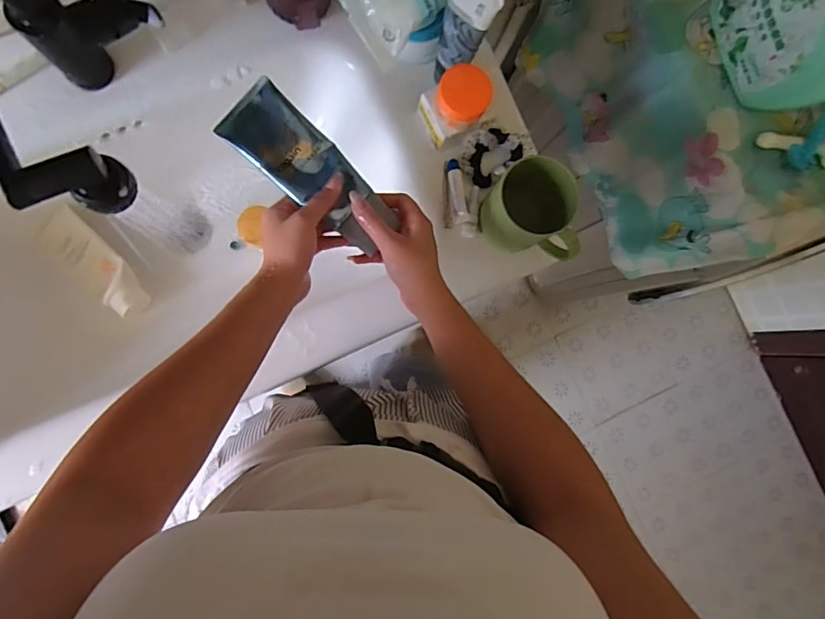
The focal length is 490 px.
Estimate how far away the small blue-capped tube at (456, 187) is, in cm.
58.4
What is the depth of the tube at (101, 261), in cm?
62.7
